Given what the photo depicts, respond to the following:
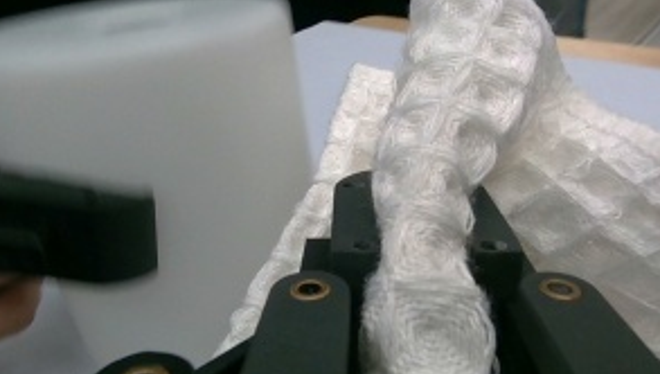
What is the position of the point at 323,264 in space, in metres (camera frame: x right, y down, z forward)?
(-0.001, 0.014, 0.086)

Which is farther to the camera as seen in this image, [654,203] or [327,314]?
[654,203]

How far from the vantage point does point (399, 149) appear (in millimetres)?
86

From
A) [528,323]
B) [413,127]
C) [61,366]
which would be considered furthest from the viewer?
[61,366]

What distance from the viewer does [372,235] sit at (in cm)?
8.3

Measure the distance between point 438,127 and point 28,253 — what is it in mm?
95

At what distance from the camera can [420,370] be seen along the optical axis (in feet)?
0.215

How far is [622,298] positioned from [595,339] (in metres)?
0.055

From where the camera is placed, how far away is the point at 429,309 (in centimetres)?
6.9

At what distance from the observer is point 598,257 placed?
98mm

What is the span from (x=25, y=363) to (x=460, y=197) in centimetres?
24.3

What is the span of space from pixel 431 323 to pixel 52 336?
9.57 inches

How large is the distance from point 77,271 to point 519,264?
0.099 m

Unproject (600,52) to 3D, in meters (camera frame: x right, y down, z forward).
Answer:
(0.243, -0.121, 0.421)

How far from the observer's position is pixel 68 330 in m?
0.253

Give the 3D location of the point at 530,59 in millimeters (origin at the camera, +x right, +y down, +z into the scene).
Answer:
(39, -25, 93)

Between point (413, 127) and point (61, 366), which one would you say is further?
point (61, 366)

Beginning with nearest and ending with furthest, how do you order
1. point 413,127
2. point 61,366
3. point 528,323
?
point 528,323 → point 413,127 → point 61,366

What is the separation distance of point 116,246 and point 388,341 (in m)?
0.076

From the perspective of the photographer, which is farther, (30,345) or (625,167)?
(30,345)

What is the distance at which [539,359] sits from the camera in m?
0.061

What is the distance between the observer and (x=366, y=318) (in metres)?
0.073

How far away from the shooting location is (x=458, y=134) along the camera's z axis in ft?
0.281
